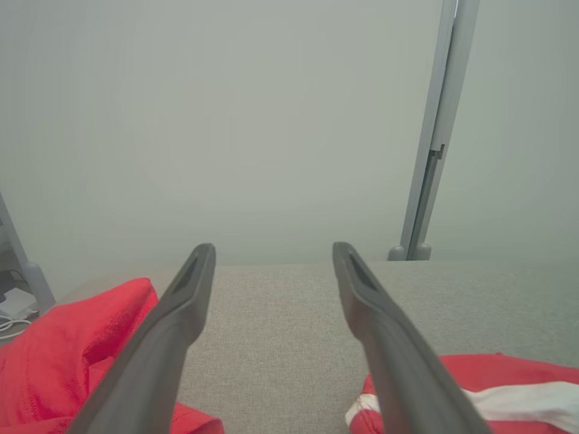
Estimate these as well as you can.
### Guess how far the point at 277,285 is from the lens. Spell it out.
forty-two centimetres

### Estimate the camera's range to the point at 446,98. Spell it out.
sixty-seven centimetres

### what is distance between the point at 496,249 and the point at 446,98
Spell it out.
forty-five centimetres

